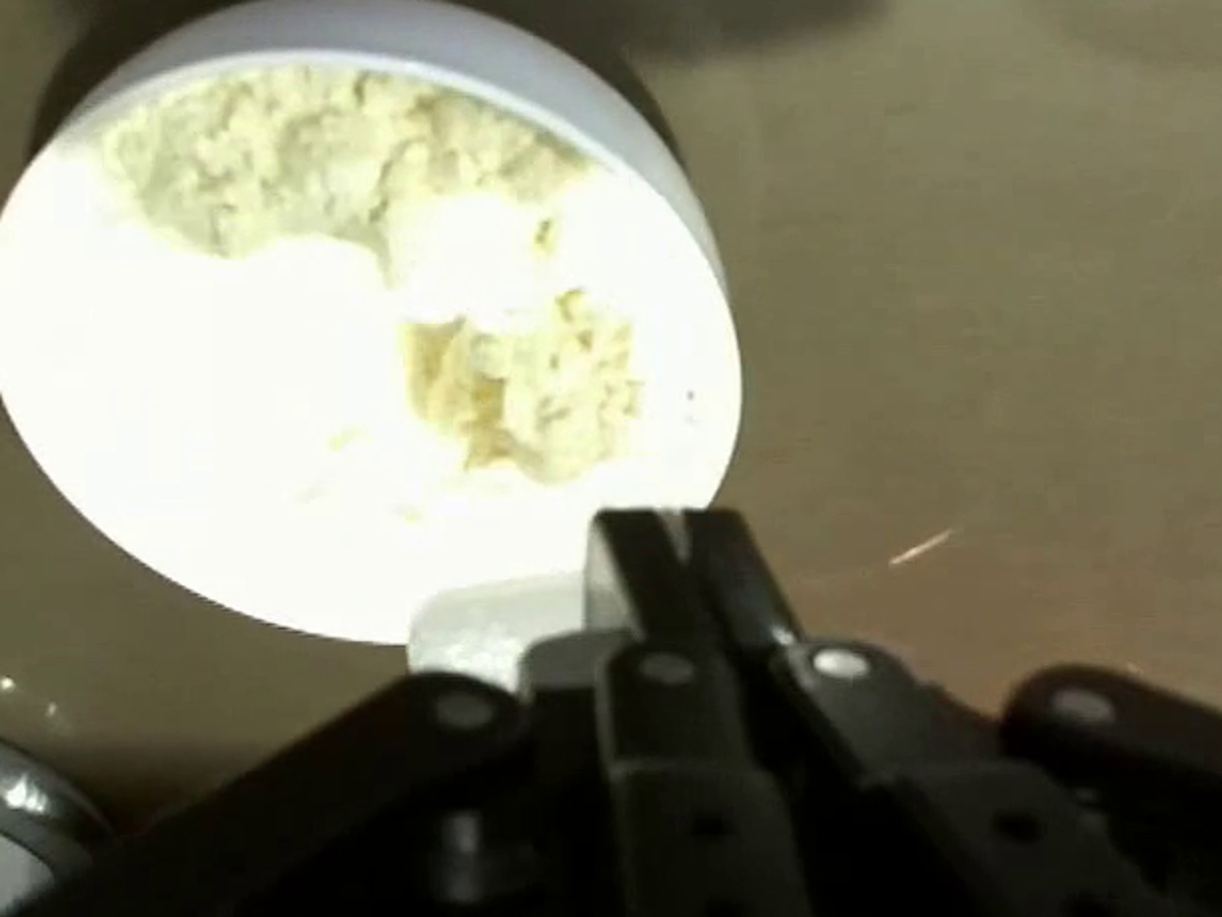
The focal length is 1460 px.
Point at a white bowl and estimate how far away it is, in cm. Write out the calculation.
Location: (312, 570)
Opposite edges: (24, 442), (683, 175)
Apparent span = sqrt((683 - 24)**2 + (442 - 175)**2) = 711 px
Actual span ~ 16.1 cm
Distance = focal length * actual span / apparent span = 1460 * 16.1 / 711 = 33.1 cm
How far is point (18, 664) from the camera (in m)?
0.517
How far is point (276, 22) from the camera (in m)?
0.278
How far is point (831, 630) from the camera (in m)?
0.449
